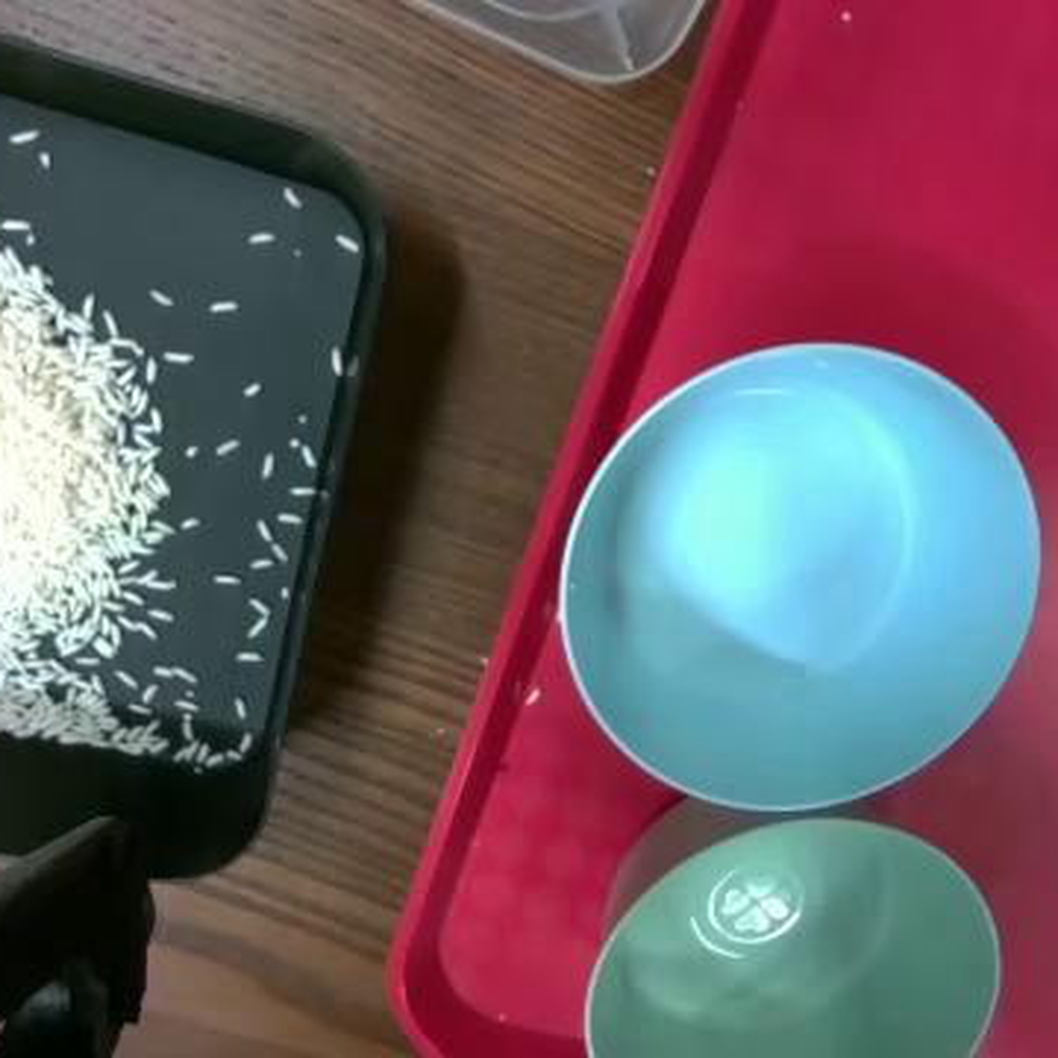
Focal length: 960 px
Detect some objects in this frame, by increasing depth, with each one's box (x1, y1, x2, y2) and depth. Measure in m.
- light blue bowl: [561, 344, 1040, 811], 0.279 m
- green bowl: [585, 817, 999, 1058], 0.316 m

